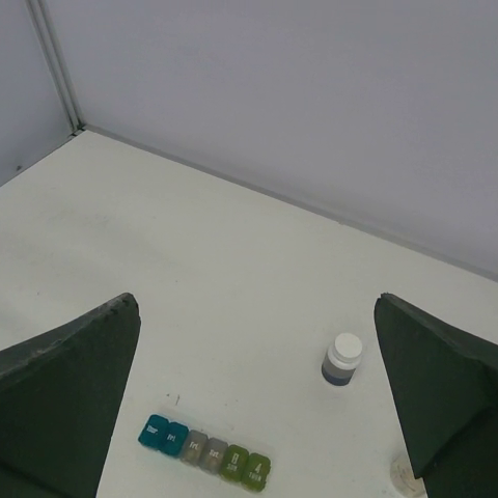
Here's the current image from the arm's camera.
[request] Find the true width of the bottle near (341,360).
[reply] 4.5 centimetres
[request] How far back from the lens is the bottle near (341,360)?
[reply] 55.6 centimetres
